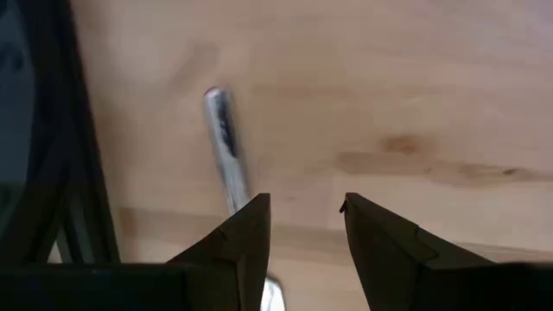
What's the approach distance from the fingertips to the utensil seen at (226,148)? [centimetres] Approximately 4.4 centimetres
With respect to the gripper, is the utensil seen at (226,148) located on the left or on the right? Left
